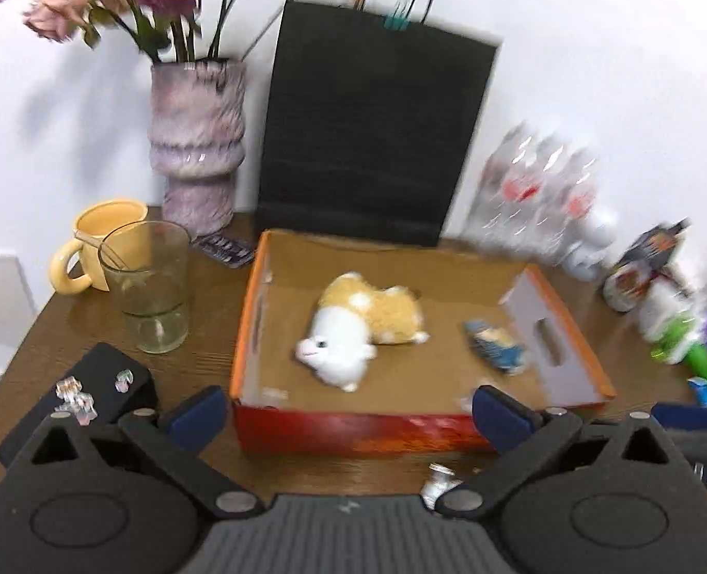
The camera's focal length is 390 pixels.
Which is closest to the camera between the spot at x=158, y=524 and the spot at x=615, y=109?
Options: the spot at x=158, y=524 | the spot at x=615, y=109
the spot at x=158, y=524
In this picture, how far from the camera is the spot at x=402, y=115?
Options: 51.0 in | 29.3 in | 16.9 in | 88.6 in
16.9 in
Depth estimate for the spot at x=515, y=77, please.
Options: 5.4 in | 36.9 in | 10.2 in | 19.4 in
19.4 in
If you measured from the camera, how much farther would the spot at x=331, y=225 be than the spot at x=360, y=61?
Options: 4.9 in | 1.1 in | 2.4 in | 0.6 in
4.9 in
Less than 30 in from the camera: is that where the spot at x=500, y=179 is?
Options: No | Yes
Yes
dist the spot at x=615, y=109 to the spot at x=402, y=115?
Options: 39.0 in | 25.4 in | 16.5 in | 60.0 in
16.5 in
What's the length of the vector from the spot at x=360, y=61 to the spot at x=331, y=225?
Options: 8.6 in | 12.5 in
8.6 in
